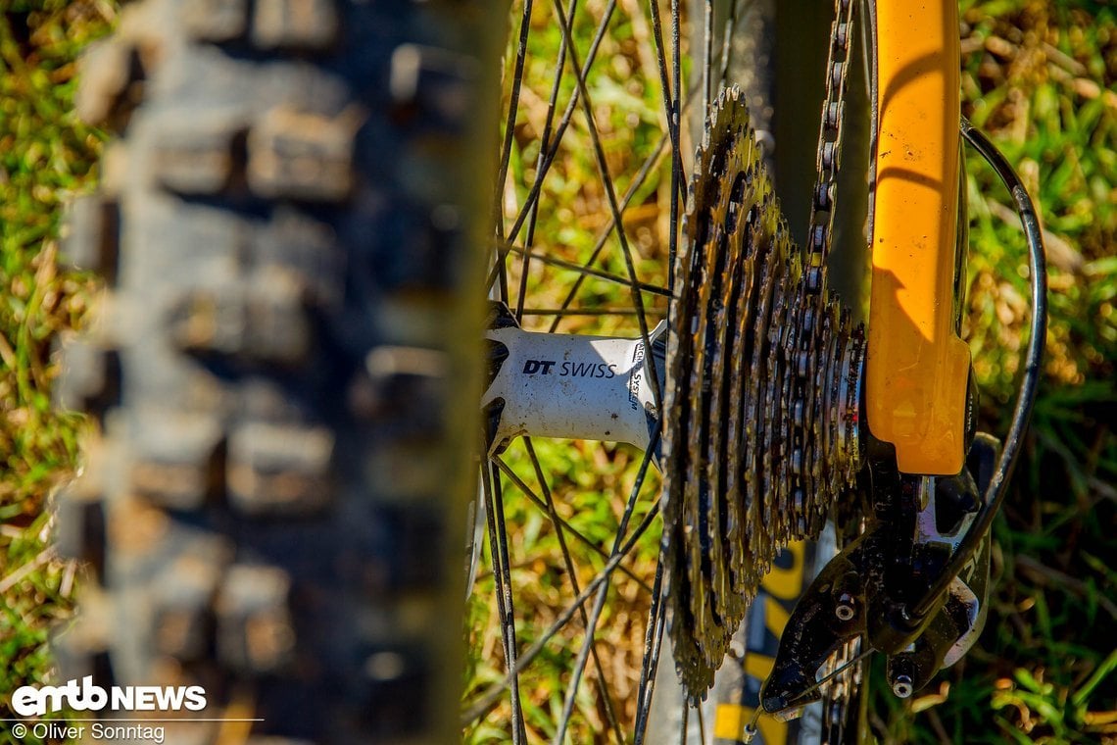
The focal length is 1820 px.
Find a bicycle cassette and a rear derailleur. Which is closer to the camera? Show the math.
Bicycle cassette: pixel (748, 395), depth ≈ 60.3 cm
Rear derailleur: pixel (893, 583), depth ≈ 68.8 cm
Compare the depths: 60.3 < 68.8
Closer: bicycle cassette
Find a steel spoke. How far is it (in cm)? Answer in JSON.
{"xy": [558, 622], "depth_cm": 57.1}
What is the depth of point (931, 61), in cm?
65.6
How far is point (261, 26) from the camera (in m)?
0.468
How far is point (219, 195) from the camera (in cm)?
46.9
